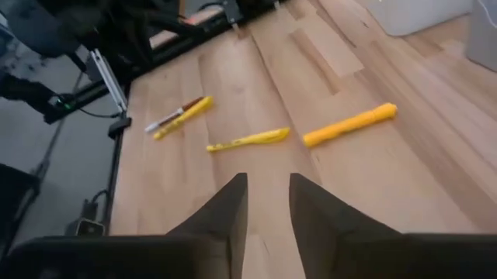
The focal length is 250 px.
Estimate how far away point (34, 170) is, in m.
2.24
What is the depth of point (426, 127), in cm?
29.6
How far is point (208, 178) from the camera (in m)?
0.38
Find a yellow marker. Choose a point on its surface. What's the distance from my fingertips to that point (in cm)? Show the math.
Where the fingertips would meet: at (270, 183), depth ≈ 10.9 cm
Yellow marker: at (384, 112), depth ≈ 31.2 cm
Forward = object depth - fingertip depth = 31.2 - 10.9 = 20.3 cm
Right of the fingertips ≈ 16.1 cm
Down from the fingertips ≈ -5.4 cm
Straight-line distance = √(forward² + right² + down²) = √(20.3² + 16.1² + (-5.4)²) = 26.5 cm
